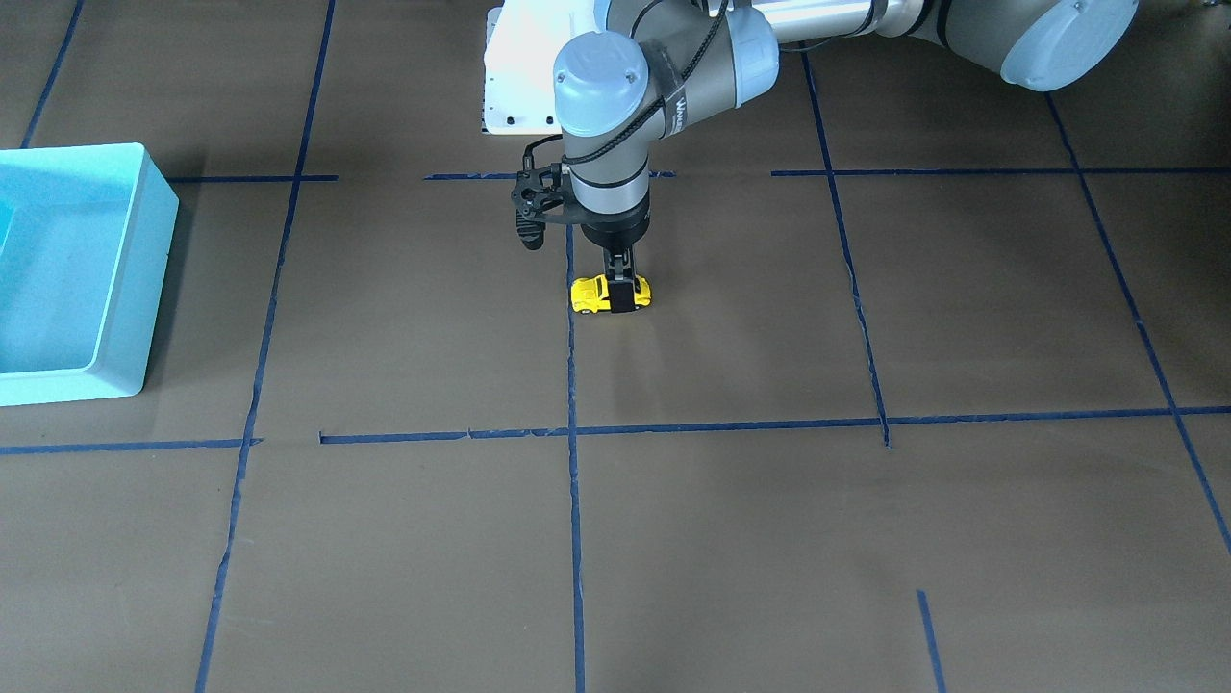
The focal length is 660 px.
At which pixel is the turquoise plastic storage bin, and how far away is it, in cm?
(87, 231), 91.8 cm
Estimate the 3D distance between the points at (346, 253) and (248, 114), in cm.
31.2
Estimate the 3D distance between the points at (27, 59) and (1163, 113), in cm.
183.5
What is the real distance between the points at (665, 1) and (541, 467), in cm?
52.4
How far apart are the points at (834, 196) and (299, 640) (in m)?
0.915
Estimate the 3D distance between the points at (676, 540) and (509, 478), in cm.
21.4
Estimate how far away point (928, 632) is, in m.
0.753
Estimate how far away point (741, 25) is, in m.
0.550
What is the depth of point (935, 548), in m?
0.793
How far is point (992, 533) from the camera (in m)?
0.807
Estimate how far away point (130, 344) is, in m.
0.806
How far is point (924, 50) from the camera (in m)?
1.133
